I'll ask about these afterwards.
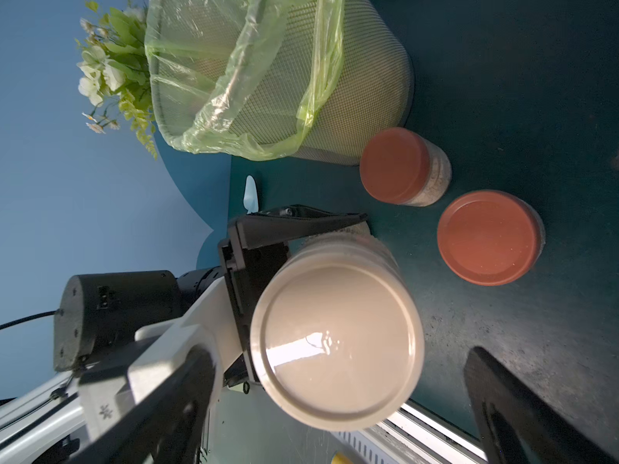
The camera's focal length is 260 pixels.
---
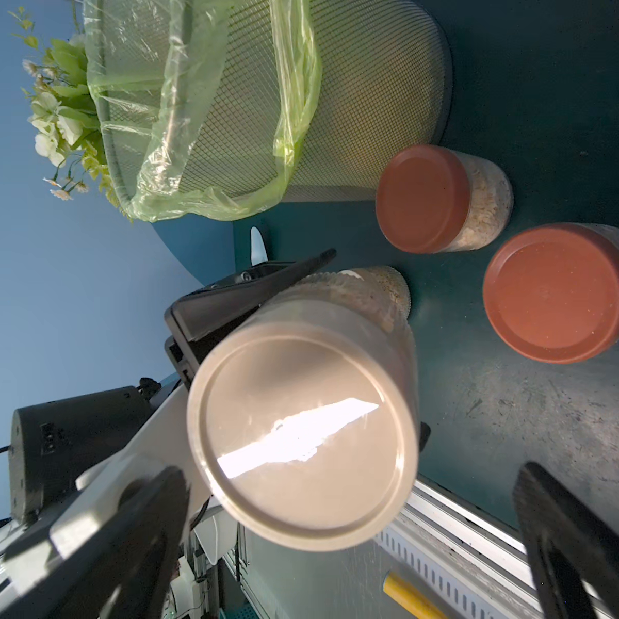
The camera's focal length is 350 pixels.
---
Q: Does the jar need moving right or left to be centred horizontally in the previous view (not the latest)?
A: left
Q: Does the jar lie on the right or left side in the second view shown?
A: right
